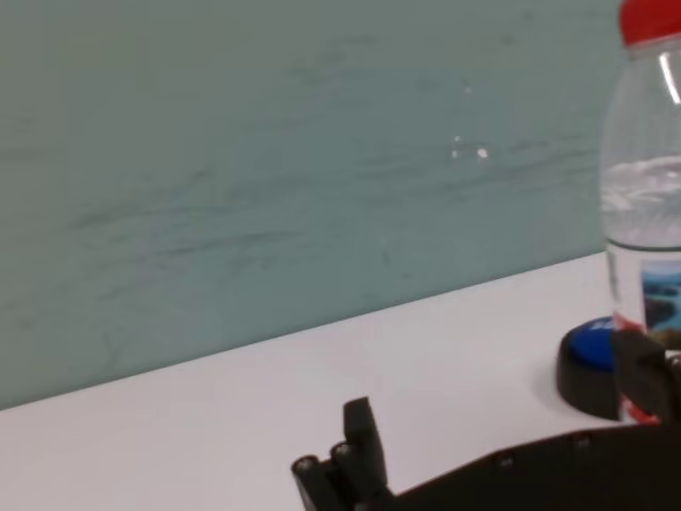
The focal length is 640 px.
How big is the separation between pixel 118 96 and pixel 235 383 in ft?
0.814

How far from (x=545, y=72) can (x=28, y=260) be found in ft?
1.549

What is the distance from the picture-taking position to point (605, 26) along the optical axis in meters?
0.571

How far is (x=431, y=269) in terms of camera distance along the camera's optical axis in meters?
0.606

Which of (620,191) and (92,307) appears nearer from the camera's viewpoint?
(620,191)

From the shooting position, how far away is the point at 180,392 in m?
0.526

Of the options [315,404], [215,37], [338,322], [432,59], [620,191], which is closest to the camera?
[620,191]

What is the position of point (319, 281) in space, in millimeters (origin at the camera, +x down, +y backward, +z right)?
(13, -588, -26)

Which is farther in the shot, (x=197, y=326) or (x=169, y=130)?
(x=197, y=326)

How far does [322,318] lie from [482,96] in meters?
0.247

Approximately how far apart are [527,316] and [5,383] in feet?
1.472

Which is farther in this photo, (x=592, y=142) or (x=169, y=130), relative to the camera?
(x=592, y=142)

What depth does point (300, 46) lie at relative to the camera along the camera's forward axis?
52.8cm

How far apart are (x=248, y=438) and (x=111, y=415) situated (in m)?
0.143

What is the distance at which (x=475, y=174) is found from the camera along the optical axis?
587 mm

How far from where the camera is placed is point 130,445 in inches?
18.16

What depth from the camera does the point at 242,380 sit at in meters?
0.524

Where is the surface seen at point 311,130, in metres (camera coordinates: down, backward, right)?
(-0.117, -0.549, -0.032)

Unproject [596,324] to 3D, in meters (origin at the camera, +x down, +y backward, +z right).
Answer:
(0.035, -0.399, 0.154)

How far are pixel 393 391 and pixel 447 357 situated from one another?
0.057 m

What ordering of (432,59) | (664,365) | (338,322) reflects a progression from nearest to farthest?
(664,365) → (432,59) → (338,322)

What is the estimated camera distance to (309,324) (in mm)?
598

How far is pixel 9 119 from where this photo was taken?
0.503m
